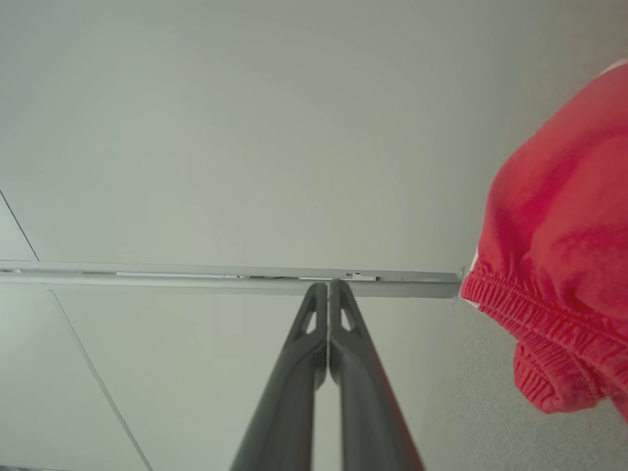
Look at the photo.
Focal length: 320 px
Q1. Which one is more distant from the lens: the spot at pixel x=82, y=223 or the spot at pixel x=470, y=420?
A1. the spot at pixel x=82, y=223

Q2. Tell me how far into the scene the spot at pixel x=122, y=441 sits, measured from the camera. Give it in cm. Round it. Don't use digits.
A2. one hundred seventeen centimetres

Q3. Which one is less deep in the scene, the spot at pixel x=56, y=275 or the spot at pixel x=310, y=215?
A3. the spot at pixel x=310, y=215

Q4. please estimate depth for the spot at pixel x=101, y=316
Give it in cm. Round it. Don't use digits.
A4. ninety-two centimetres

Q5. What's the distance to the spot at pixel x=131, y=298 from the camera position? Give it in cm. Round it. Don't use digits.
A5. eighty-eight centimetres

